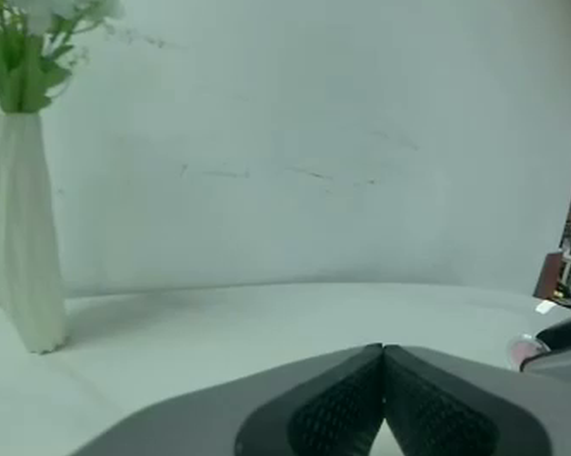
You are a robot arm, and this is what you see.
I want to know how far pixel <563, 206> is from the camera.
89.6 centimetres
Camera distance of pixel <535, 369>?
11.0 centimetres
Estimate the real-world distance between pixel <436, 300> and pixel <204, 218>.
40.2 centimetres
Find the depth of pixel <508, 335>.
27.9 centimetres
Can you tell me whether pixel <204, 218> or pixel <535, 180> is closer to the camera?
pixel <204, 218>
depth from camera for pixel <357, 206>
44.0 centimetres
